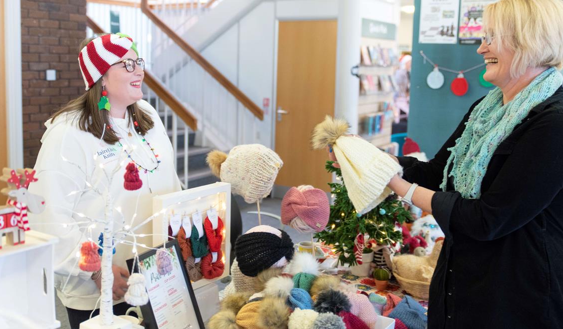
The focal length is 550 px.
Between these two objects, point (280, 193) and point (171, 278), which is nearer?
point (171, 278)

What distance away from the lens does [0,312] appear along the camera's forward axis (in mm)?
1084

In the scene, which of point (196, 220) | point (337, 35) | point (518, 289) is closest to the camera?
point (518, 289)

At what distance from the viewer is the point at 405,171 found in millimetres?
1627

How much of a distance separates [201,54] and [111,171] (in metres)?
5.58

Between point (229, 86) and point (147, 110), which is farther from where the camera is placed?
point (229, 86)

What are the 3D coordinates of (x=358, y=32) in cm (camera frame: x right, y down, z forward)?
(78, -134, 558)

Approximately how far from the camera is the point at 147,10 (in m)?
6.70

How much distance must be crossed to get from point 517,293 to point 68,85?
459cm

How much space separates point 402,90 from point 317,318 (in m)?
7.93

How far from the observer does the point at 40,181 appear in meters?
1.45

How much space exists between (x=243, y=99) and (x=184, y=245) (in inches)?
191

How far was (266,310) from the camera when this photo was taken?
133 centimetres

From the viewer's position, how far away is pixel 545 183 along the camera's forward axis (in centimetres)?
122

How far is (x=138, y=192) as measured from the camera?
63.0 inches

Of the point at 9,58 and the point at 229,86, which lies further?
the point at 229,86

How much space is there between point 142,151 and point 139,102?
8.6 inches

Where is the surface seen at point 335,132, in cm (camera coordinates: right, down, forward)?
(15, -9, 151)

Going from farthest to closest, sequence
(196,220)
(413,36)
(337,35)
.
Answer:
(337,35)
(413,36)
(196,220)

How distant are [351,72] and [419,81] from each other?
196 cm

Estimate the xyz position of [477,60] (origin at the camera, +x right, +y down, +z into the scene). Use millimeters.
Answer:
(1227, -654, 3463)

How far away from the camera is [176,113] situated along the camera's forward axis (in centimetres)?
502

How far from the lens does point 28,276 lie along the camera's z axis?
1.10 m
